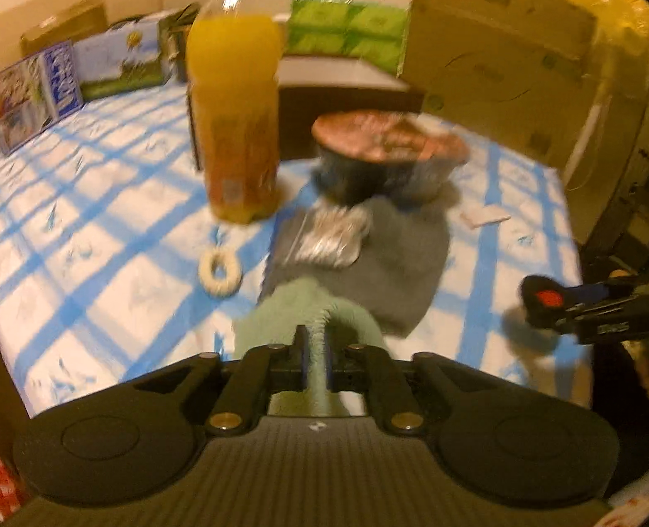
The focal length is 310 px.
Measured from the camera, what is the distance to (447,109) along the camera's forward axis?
603 mm

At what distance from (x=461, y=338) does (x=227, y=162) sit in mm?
281

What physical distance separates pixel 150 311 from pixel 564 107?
794 millimetres

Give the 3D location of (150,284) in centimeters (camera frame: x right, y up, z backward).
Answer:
(-16.9, -2.1, -26.7)

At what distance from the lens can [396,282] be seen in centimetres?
28.5

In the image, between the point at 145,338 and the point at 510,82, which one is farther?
the point at 510,82

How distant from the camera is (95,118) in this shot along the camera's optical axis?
530 mm

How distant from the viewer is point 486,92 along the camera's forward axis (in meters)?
0.526

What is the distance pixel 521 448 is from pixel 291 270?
0.247 meters

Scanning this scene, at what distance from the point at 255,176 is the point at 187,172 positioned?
16.1 cm

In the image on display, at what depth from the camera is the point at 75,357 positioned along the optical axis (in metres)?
0.201

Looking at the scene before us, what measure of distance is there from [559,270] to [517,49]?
1.486 ft

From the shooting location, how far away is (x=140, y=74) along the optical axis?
62.9 centimetres

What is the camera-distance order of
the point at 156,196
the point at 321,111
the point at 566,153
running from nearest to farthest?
the point at 156,196 → the point at 321,111 → the point at 566,153

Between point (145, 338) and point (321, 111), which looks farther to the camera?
point (321, 111)

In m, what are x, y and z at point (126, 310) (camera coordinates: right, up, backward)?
(-0.184, -0.044, -0.243)

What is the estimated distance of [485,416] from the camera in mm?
56

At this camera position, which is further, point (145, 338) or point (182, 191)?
point (182, 191)

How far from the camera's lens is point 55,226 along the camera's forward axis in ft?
0.976

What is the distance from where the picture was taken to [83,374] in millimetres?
193

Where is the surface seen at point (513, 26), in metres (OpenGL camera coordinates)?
(0.382, 0.468, -0.390)

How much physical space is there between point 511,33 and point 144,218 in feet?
2.372

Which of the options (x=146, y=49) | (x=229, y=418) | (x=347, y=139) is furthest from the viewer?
(x=146, y=49)
